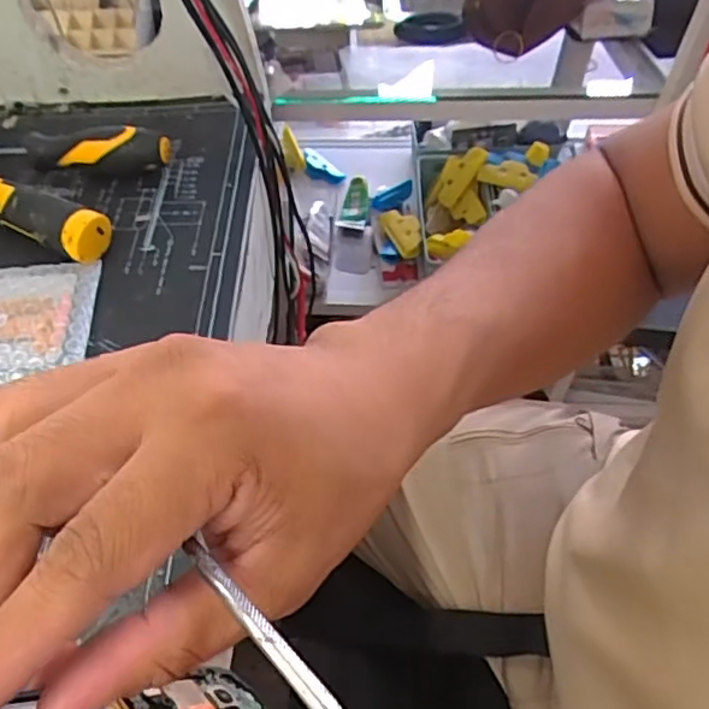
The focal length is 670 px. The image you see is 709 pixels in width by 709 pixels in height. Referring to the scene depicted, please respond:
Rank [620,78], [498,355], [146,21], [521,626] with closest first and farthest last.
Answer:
[498,355], [521,626], [146,21], [620,78]

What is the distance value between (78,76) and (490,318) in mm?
376

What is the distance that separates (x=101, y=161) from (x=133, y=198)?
3.4 cm

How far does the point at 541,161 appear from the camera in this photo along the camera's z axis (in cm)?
106.1

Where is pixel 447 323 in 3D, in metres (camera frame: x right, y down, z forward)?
(0.034, -0.012, 0.262)

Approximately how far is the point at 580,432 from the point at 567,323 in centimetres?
24.3

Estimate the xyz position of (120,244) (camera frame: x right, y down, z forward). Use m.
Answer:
(-0.148, -0.069, 0.406)

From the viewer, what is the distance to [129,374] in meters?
0.168

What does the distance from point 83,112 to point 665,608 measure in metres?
0.475

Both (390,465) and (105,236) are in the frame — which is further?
(105,236)

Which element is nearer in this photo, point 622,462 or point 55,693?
point 55,693

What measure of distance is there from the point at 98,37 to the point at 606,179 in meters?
0.647

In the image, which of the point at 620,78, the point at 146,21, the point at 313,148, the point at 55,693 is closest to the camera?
the point at 55,693

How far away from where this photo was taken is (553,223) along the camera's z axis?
0.332 metres

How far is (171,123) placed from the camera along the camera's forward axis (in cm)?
47.0

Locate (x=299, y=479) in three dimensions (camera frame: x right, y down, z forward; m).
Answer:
(-0.015, 0.032, 0.172)

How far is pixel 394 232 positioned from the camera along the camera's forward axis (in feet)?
3.333

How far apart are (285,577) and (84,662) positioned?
53 millimetres

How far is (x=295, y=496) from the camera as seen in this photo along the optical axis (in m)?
0.172

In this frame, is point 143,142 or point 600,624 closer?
point 600,624

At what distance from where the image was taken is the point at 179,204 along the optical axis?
0.428 meters

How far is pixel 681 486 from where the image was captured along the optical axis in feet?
0.949

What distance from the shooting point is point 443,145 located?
1140mm
